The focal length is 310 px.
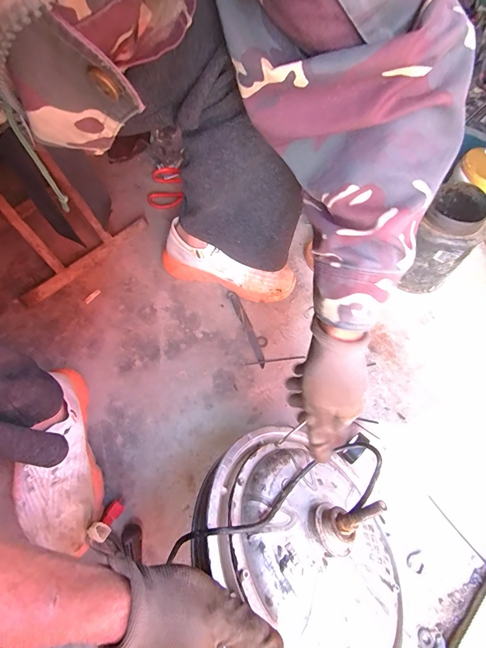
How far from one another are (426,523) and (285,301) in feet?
1.376

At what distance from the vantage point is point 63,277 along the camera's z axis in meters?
0.650

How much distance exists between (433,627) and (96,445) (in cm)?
52.3

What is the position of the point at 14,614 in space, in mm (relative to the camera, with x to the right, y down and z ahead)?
(-144, 183, 197)

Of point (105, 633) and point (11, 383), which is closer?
point (105, 633)

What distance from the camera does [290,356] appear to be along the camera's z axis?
22.74 inches

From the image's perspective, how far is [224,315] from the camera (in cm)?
62.1

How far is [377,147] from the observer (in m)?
0.252

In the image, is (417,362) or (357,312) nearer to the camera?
(357,312)

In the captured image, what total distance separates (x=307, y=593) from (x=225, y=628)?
0.085 m

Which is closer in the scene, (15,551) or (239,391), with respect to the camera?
(15,551)

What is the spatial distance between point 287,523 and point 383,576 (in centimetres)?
12.5

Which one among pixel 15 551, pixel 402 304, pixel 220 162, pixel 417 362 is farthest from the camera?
pixel 402 304

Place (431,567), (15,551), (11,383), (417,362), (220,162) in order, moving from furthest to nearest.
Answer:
1. (417,362)
2. (431,567)
3. (220,162)
4. (11,383)
5. (15,551)

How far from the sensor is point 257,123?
0.254 meters

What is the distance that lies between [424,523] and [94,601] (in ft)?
1.434

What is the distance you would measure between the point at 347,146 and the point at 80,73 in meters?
0.212

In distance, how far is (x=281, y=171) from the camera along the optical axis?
38.1cm

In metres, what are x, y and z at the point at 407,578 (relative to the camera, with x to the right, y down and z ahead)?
(0.219, 0.338, 0.416)

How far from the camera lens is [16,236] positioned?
729 mm

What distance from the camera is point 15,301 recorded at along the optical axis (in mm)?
655

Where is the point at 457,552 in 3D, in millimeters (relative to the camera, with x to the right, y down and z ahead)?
(292, 312, 427)

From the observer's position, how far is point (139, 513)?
461mm
